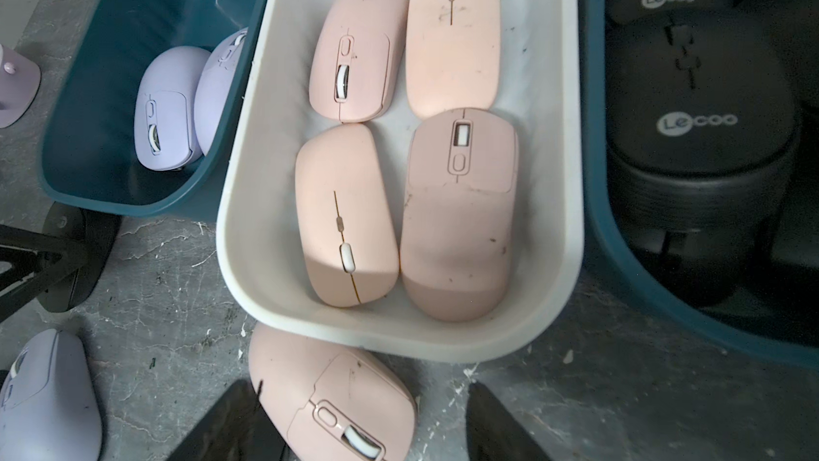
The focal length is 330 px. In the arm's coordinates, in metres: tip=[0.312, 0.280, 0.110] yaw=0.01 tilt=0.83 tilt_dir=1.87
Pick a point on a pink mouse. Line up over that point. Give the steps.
Pink mouse: at (336, 413)
Where the gripper would land: (415, 363)
Gap right in the picture ≈ -0.035 m
Gap up in the picture ≈ -0.020 m
Picture right, in the arm's axes = (cos(yaw), sin(yaw)) = (cos(0.01), sin(0.01)) = (1.000, 0.010)
Picture up, in the arm's axes = (-sin(yaw), cos(yaw)) = (-0.010, 1.000)
Move = gap right × picture right + gap up × picture up = -0.035 × (1.000, 0.010) + (-0.020) × (-0.010, 1.000) = (-0.035, -0.020) m
Goal = tip + move = (0.312, 0.280) + (-0.035, -0.020) = (0.277, 0.260) m
Length of the move = √((-0.035)² + (-0.020)²) = 0.040 m
Lined up already (within 0.02 m)? 0.040 ≥ 0.02, so no
